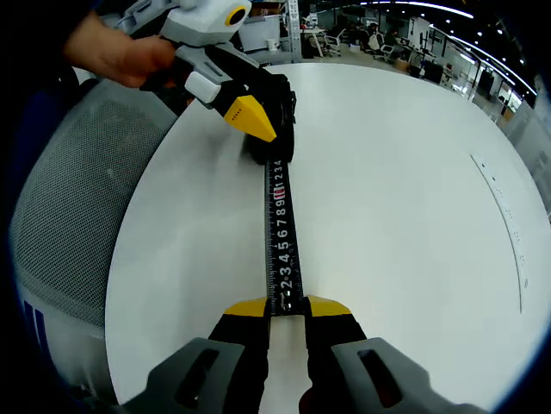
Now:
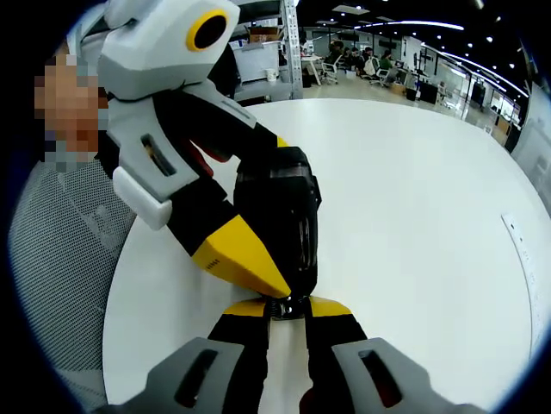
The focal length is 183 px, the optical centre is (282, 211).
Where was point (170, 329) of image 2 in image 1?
[187, 201]
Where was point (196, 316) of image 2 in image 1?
[210, 186]
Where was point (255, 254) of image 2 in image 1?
[258, 110]
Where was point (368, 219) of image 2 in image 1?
[338, 130]
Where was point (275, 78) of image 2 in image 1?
[276, 47]
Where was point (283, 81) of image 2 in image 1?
[284, 51]
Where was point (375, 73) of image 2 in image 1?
[379, 48]
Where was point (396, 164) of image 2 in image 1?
[368, 104]
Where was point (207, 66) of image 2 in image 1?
[231, 34]
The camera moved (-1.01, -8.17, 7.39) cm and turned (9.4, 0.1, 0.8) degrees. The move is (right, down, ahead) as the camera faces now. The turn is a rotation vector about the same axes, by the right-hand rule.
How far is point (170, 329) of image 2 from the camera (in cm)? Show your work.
In image 1: (187, 201)
Lens distortion: too large to triangulate
Depth by eye ≈ 11.3 cm
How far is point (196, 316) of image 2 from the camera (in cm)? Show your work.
In image 1: (210, 186)
Lens distortion: too large to triangulate
Depth by eye ≈ 12.2 cm
